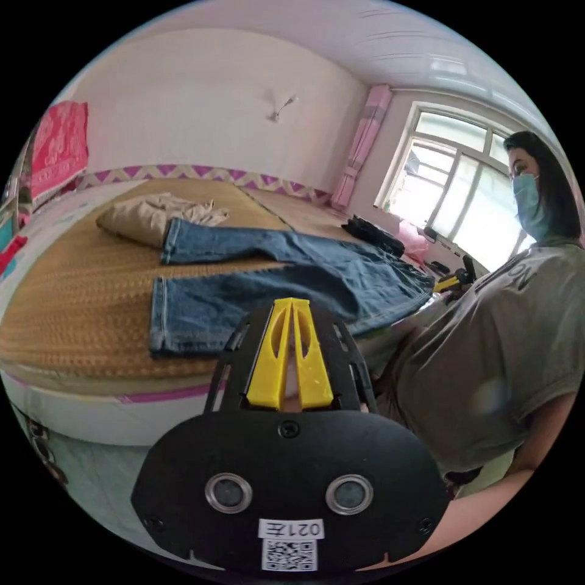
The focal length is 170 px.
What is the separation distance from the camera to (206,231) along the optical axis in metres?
0.508

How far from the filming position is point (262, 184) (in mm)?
2172

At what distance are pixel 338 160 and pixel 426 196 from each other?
1.562m

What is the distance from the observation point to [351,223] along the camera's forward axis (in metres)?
1.374

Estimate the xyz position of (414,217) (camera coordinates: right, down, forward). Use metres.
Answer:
(1.732, -1.161, 1.947)

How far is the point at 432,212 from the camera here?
1.684m

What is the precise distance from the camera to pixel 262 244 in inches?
22.80

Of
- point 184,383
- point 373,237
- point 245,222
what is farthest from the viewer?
point 373,237

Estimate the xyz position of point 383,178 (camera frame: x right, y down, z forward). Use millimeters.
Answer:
(1338, -1787, 1988)

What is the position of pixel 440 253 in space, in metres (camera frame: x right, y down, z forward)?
(1.834, -0.563, 1.638)

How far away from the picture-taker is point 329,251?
29.83 inches

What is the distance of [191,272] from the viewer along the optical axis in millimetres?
368

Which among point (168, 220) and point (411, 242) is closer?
point (168, 220)

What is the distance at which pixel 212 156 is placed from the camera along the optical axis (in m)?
1.565

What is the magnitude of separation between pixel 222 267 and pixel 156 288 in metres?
0.174

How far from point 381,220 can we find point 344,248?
1.898 m

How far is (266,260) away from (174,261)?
0.862 feet

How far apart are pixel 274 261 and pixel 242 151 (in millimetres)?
2257

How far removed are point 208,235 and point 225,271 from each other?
200 millimetres

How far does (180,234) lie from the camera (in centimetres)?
41.9

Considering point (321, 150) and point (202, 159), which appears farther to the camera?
point (321, 150)

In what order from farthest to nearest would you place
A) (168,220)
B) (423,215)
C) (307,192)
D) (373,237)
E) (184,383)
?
(307,192) > (423,215) > (373,237) > (168,220) > (184,383)

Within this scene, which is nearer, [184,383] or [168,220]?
[184,383]
